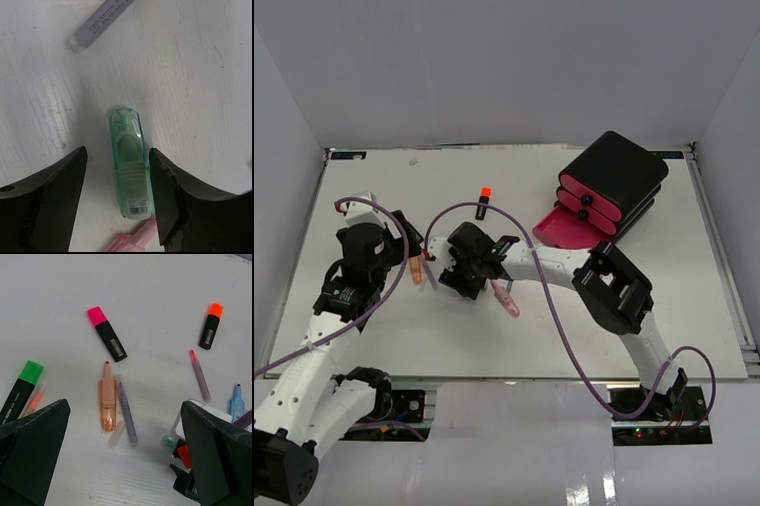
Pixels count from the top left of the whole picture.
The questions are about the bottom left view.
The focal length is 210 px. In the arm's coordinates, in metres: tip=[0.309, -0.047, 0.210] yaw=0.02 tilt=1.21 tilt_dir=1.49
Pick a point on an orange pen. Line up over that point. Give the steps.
Orange pen: at (107, 397)
Spot straight below the gripper: (96, 428)
Offset right in the image: about 0.013 m
Offset up in the image: about 0.048 m
Image right, in the arm's axes = (cos(yaw), sin(yaw)) = (cos(0.02), sin(0.02)) = (1.000, 0.020)
Image up, in the arm's axes = (-sin(yaw), cos(yaw)) = (-0.020, 1.000)
Move = offset right * image right + offset up * image up = 0.013 * (1.000, 0.020) + 0.048 * (-0.020, 1.000) = (0.012, 0.048) m
Target = tip + move = (0.309, -0.047) + (0.012, 0.048) = (0.321, 0.001) m
Distance to move = sqrt(0.012^2 + 0.048^2) = 0.049 m
Lined up already (within 0.02 m)? 0.049 >= 0.02, so no
